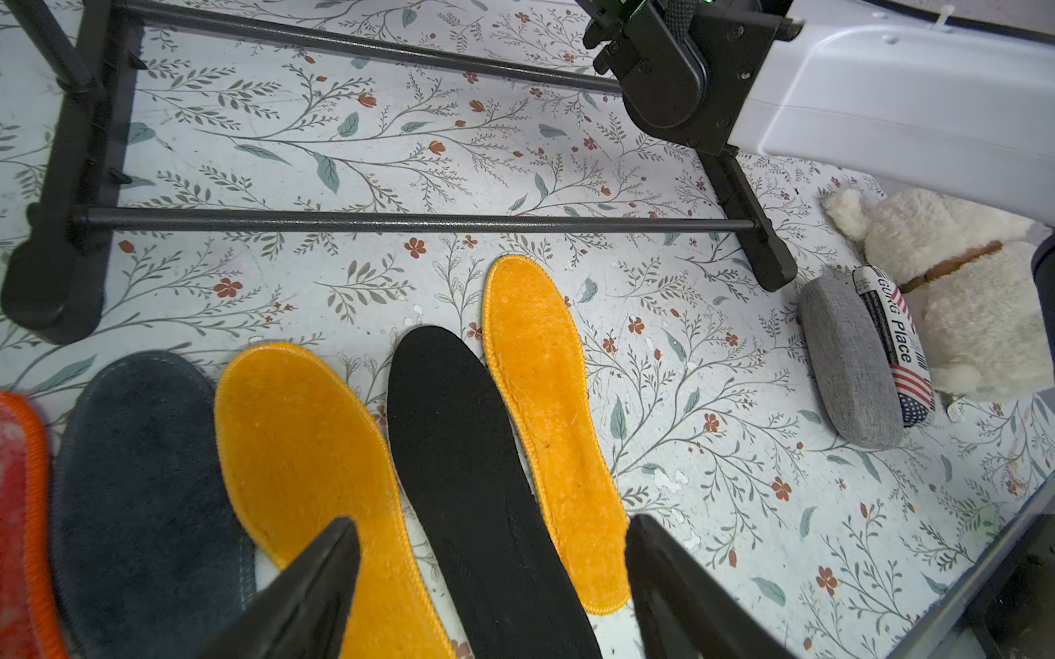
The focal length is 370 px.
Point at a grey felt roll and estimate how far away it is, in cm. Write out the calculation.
Pixel: (848, 358)
Edge pixels: (825, 276), (874, 448)
Size in pixels = √((874 - 825)² + (448 - 276)²) = 179 px
Actual size ≈ 15.5 cm
Depth = focal length × actual size / size in pixels = 370 × 15.5 / 179 = 32.0 cm
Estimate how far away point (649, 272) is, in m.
0.341
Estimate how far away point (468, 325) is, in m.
0.275
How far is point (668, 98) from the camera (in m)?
0.202
